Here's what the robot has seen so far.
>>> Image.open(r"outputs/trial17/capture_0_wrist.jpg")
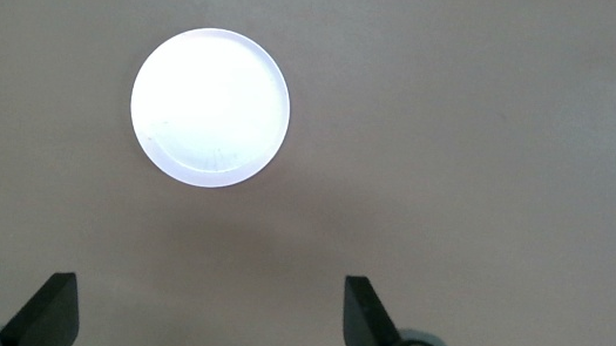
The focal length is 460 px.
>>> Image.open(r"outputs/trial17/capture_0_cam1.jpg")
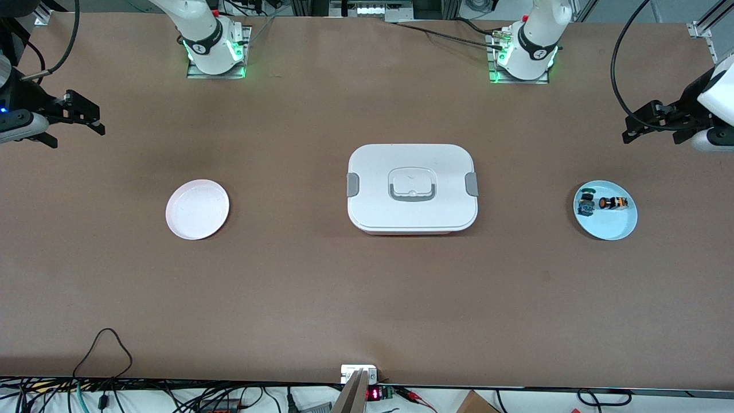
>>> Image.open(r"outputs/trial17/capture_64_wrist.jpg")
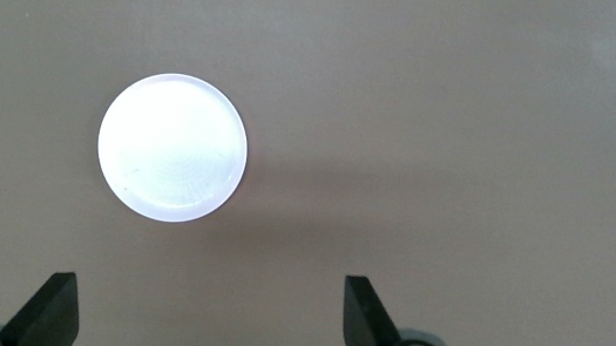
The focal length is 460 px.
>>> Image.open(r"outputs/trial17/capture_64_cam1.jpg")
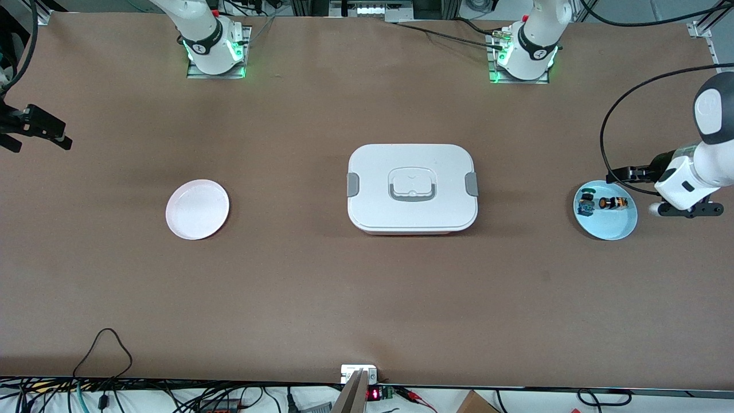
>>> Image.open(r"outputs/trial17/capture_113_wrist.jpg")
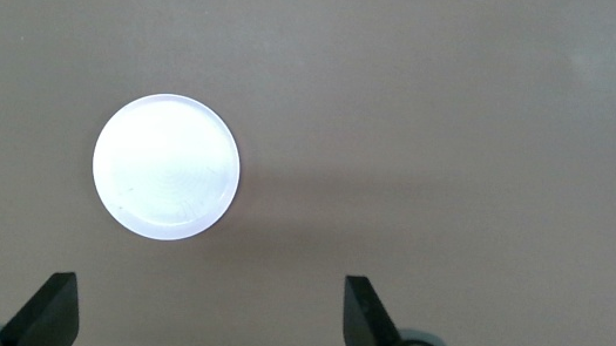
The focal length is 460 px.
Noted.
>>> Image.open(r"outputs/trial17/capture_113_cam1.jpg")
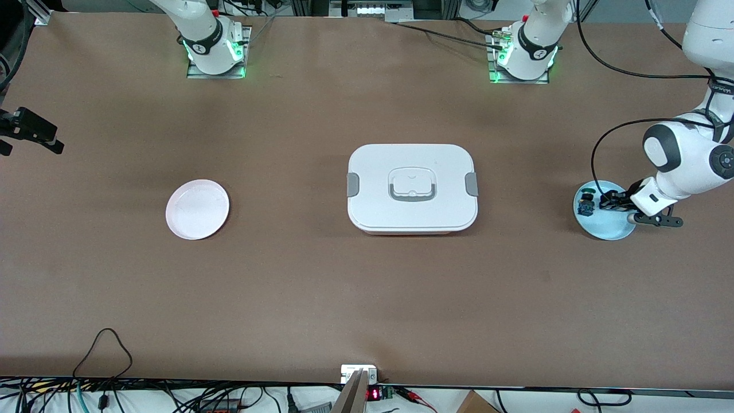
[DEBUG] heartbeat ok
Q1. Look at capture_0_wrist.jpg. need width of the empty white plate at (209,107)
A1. about 18.6 centimetres

